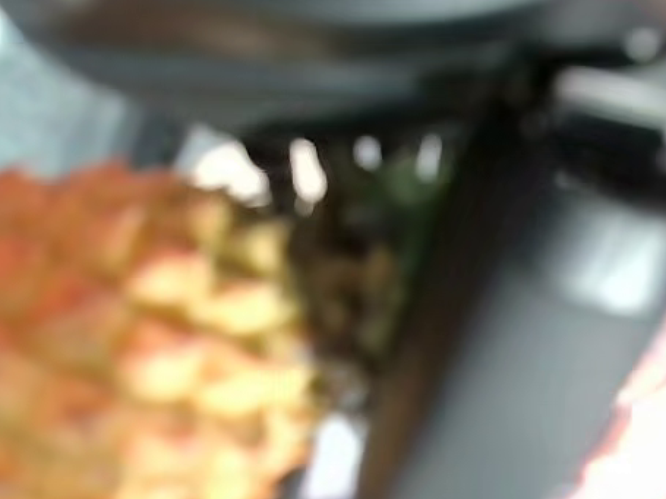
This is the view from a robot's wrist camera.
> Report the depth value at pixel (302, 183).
0.123 m
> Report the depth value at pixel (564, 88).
0.053 m
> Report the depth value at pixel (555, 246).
0.055 m
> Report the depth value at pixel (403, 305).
0.090 m
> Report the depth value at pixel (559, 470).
0.080 m
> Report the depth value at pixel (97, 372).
0.099 m
